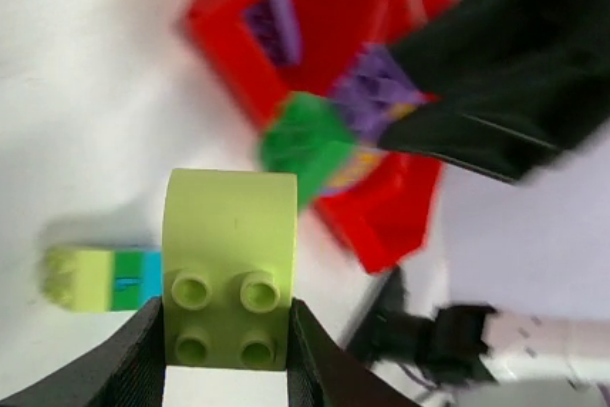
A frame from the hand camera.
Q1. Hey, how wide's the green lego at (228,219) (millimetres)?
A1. Best guess: 31mm.

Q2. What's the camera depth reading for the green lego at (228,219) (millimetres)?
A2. About 131mm from the camera.

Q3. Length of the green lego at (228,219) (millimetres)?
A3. I make the green lego at (228,219) about 49mm.

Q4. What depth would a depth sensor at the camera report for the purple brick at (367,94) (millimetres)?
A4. Roughly 227mm.

